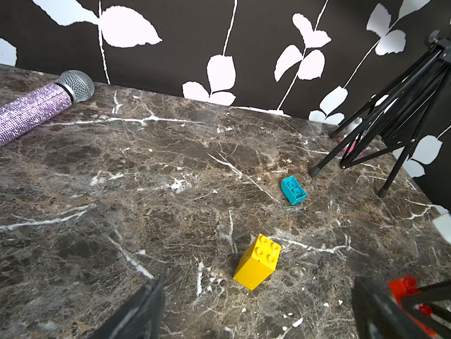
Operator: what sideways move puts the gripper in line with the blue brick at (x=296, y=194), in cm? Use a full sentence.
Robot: For the fingers to line up with the blue brick at (x=296, y=194), the hand should shift 8.1 centimetres right.
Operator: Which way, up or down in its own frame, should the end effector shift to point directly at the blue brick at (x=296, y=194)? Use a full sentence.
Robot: In the gripper's frame, pointing straight at the blue brick at (x=296, y=194) requires the gripper to move down.
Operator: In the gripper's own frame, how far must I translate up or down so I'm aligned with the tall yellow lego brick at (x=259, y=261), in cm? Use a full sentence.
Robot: The TCP, moving up or down in the tool frame to center on the tall yellow lego brick at (x=259, y=261), needs to go 12.4 centimetres down.
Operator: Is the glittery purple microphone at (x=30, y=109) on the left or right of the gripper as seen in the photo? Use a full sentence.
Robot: For alignment with the glittery purple microphone at (x=30, y=109), the direction of travel is left.
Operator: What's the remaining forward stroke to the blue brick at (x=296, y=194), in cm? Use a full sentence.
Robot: The fingertips would draw level with the blue brick at (x=296, y=194) after a forward move of 29.3 centimetres.
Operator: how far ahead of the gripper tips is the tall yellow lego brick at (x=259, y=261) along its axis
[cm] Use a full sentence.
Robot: Projected onto the approach axis, the distance from the fingertips to the tall yellow lego brick at (x=259, y=261) comes to 11.8 centimetres.
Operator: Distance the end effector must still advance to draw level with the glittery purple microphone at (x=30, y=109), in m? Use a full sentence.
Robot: Only counting the approach direction, the glittery purple microphone at (x=30, y=109) is forward of the fingertip plane by 0.253 metres.
